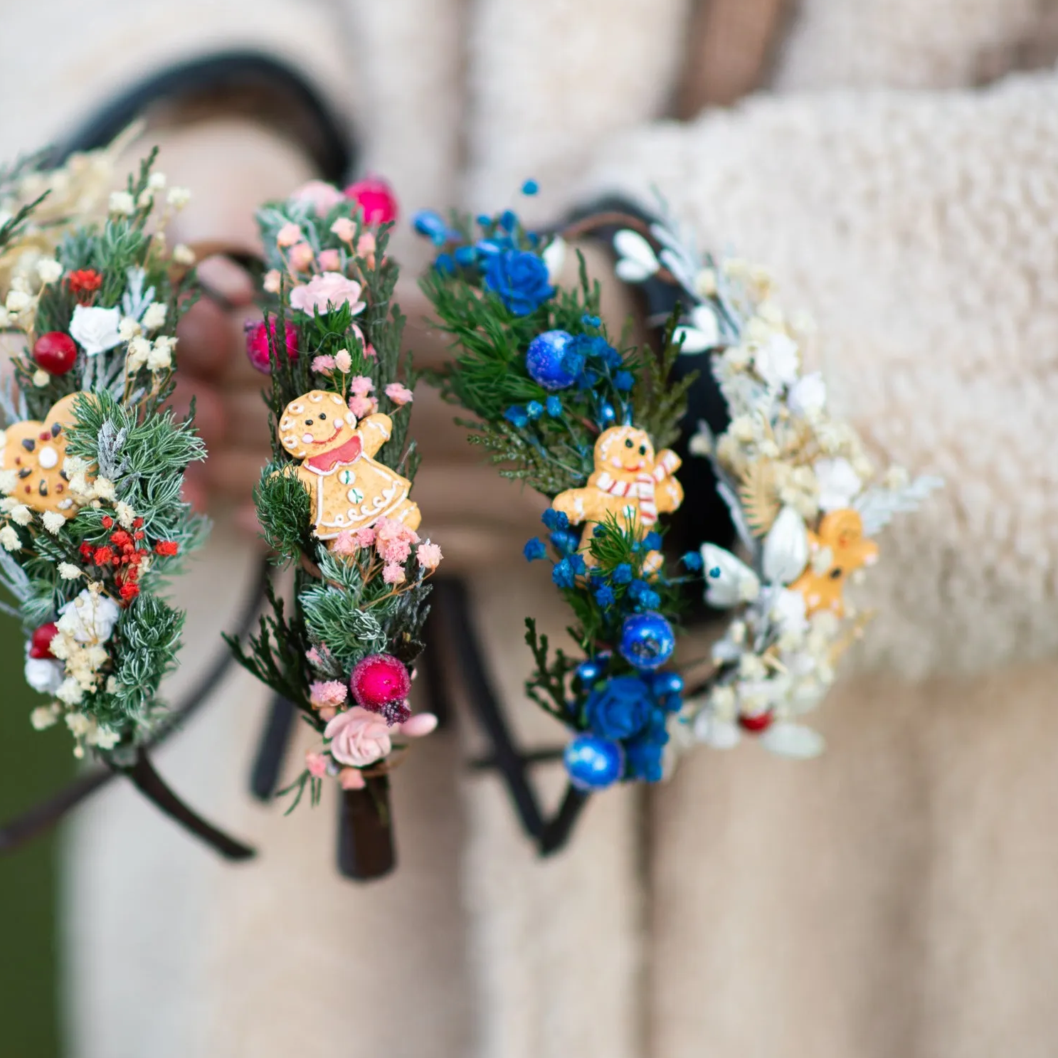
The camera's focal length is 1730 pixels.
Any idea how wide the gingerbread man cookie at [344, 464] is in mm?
26 millimeters
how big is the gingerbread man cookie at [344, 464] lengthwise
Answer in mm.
42 millimeters
